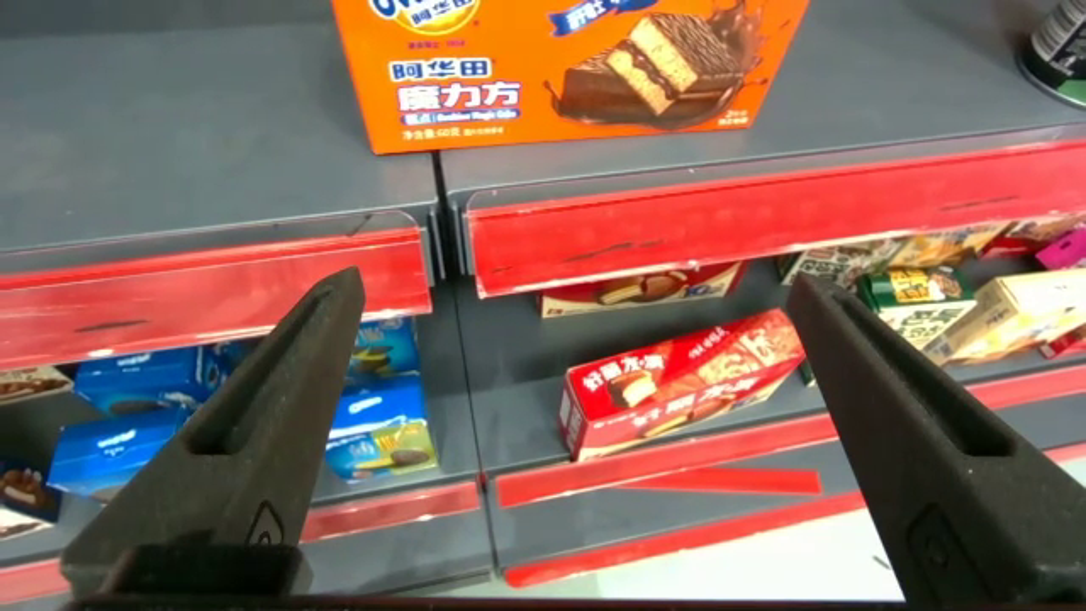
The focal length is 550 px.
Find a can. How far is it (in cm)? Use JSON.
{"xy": [1054, 53], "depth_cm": 29.7}
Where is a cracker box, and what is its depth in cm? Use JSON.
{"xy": [676, 382], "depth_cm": 53.7}
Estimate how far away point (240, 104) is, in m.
0.266
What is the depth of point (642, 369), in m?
0.541
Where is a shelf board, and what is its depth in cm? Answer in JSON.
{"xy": [521, 348], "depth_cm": 66.5}
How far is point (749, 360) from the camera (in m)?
0.552
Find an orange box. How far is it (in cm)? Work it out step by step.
Pixel: (481, 73)
Edges: (353, 77), (772, 77)
Span in pixels = 772 - 353 = 419 px
True span ≈ 18.4 cm
Distance from the camera = focal length · true span / span in pixels = 550 · 18.4 / 419 = 24.2 cm
